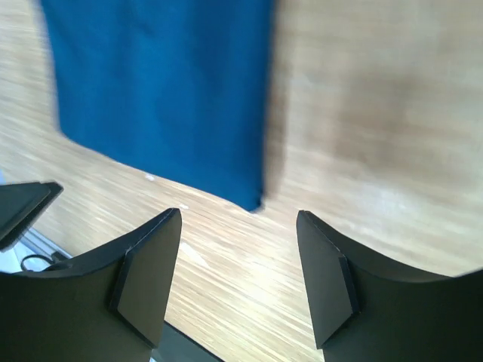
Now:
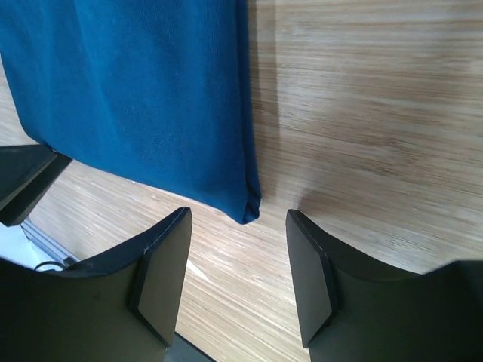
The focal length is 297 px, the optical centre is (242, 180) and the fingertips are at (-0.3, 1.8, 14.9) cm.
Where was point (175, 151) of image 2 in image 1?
[203, 153]
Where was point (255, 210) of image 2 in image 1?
[261, 204]
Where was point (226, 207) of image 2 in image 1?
[240, 198]
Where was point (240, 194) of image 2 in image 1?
[253, 189]
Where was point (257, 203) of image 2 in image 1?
[262, 198]
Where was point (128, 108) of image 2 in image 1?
[166, 115]
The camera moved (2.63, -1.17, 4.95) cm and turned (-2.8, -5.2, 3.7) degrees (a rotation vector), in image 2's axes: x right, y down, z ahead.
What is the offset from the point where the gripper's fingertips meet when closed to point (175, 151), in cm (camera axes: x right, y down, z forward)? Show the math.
Same point in image 1: (203, 153)
Lens distortion: small
With the camera's turn undone = (203, 153) rotated by (2.8, 5.2, -3.7) degrees = (228, 140)
Shift in x = 228 - 175 = 53 px
Pixels from centre = 228 - 242 = -14 px
Depth = (focal length * move right - pixels from centre * move ahead) / shift = (297 * 2.63 - (-14) * 4.95) / 53 = (781.11 - (-69.3)) / 53 = 850.41 / 53 = 16.0 cm
Right of the camera = (x - centre x) * depth / focal length = (175 - 242) * 16.0 / 297 = -3.6 cm
Down from the camera = (y - centre y) * depth / focal length = (151 - 180) * 16.0 / 297 = -1.6 cm
Offset = (right, down, depth) - fingertips = (-3.6, -1.6, 16.0) - (-0.3, 1.8, 14.9) = (-3.3, -3.4, 1.1) cm
Between the fingers? no
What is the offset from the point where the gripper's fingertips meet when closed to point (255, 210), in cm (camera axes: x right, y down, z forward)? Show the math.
Same point in image 1: (261, 204)
Lens distortion: small
With the camera's turn undone = (261, 204) rotated by (2.8, 5.2, -3.7) degrees = (289, 187)
Shift in x = 289 - 255 = 34 px
Pixels from centre = 289 - 242 = 47 px
Depth = (focal length * move right - pixels from centre * move ahead) / shift = (297 * 2.63 - 47 * 4.95) / 34 = (781.11 - 232.65) / 34 = 548.46 / 34 = 16.1 cm
Right of the camera = (x - centre x) * depth / focal length = (255 - 242) * 16.1 / 297 = 0.7 cm
Down from the camera = (y - centre y) * depth / focal length = (210 - 180) * 16.1 / 297 = 1.6 cm
Offset = (right, down, depth) - fingertips = (0.7, 1.6, 16.1) - (-0.3, 1.8, 14.9) = (1.0, -0.2, 1.2) cm
Between the fingers? maybe
